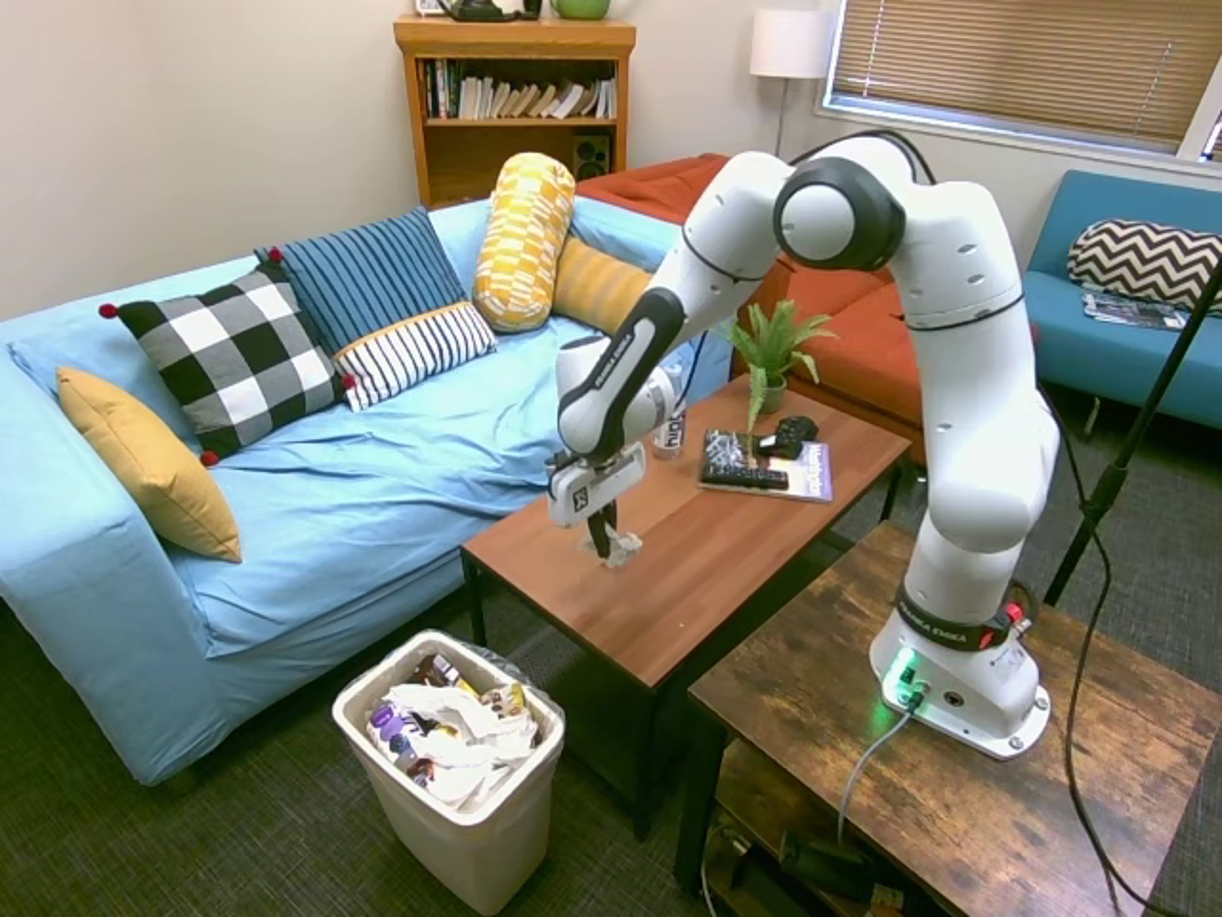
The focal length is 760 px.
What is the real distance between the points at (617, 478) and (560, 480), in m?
0.119
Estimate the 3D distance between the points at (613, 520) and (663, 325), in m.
0.410
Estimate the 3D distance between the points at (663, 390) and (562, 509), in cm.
22.2
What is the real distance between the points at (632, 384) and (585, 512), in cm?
27.4
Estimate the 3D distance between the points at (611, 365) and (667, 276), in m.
0.124
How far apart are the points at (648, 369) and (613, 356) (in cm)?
4.6
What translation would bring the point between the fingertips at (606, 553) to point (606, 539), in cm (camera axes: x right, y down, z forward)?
0.0, -2.4, -2.7
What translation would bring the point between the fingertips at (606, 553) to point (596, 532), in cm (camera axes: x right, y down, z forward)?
-1.5, -3.6, -3.0
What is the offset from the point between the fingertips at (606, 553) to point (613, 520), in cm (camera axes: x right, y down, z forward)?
1.2, -5.3, -1.9
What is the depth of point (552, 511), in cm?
108.8
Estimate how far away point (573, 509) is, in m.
1.090
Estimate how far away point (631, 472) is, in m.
1.187
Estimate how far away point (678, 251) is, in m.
0.864
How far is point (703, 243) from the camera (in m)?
0.835
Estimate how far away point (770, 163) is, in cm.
79.0
